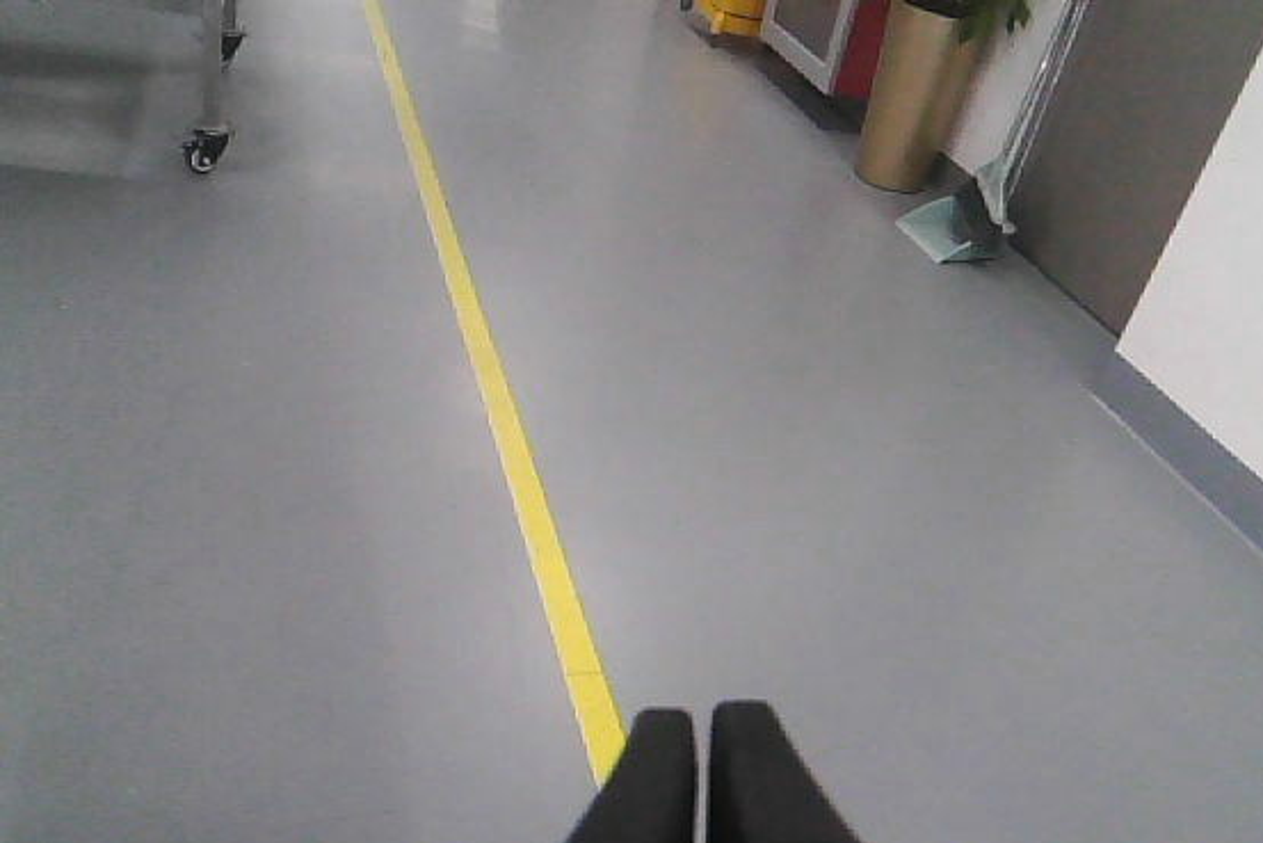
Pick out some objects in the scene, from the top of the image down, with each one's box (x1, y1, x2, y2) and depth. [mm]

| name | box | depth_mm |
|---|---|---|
| brown cylindrical planter | [856, 0, 978, 192] | 3333 |
| gray dustpan | [898, 0, 1089, 263] | 3199 |

